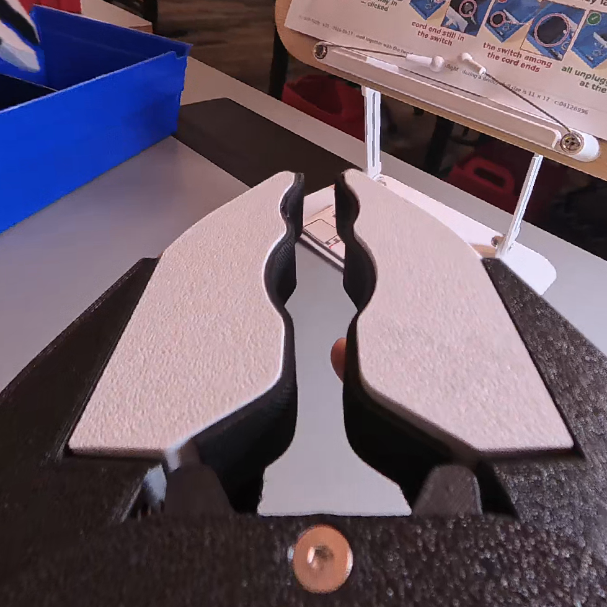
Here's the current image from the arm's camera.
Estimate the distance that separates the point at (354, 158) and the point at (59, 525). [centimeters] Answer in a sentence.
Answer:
The distance separating the point at (354, 158) and the point at (59, 525) is roughly 55.9cm.
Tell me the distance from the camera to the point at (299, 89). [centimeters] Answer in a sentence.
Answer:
The point at (299, 89) is at a depth of 216.7cm.
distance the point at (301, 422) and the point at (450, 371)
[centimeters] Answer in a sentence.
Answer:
The point at (450, 371) lies at a distance from the point at (301, 422) of about 24.0cm.
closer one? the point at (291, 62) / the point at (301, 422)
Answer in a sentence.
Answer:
Of the point at (291, 62) and the point at (301, 422), the one in front from the camera's view is the point at (301, 422).
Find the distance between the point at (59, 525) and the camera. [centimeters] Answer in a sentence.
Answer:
The depth of the point at (59, 525) is 6.3cm.
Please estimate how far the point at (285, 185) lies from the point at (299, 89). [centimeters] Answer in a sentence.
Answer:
Taking depth into account, the point at (285, 185) and the point at (299, 89) are 226.9cm apart.
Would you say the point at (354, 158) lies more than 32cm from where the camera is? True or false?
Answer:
True
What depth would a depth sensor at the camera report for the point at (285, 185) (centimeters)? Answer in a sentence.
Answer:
The point at (285, 185) sits 11.5cm from the camera.
